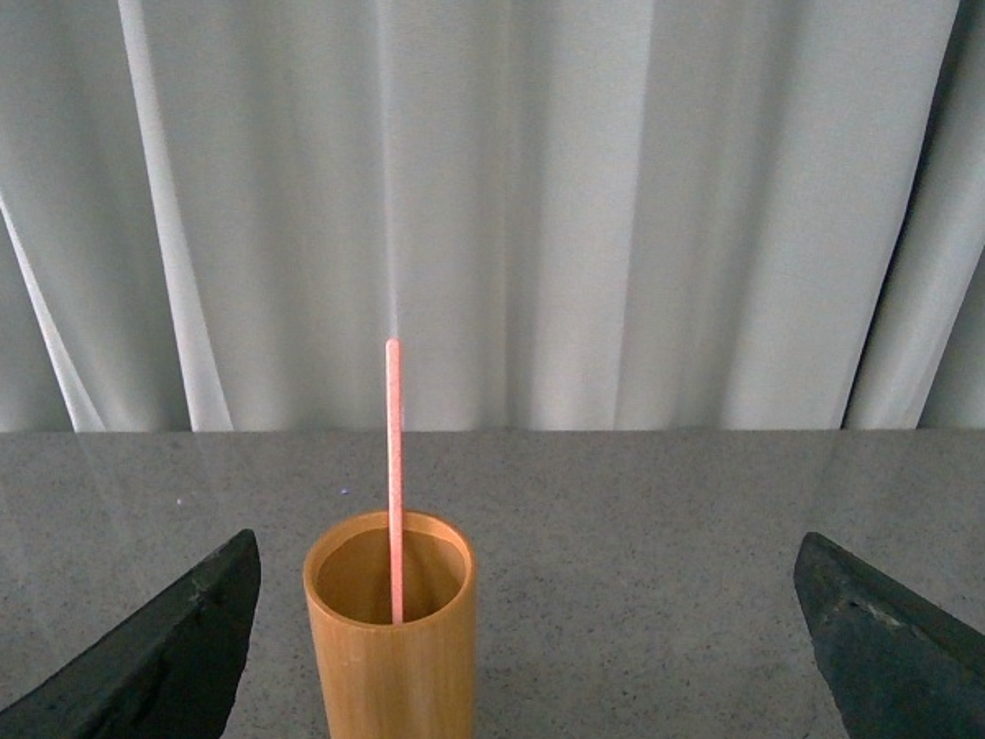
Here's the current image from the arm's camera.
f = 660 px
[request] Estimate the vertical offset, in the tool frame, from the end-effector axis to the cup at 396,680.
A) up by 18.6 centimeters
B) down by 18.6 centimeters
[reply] B) down by 18.6 centimeters
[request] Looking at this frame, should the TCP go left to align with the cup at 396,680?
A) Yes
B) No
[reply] A) Yes
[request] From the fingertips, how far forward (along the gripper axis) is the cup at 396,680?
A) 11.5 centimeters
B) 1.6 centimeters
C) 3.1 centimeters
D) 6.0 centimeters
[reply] A) 11.5 centimeters
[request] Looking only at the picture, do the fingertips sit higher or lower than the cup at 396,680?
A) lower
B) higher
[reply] B) higher
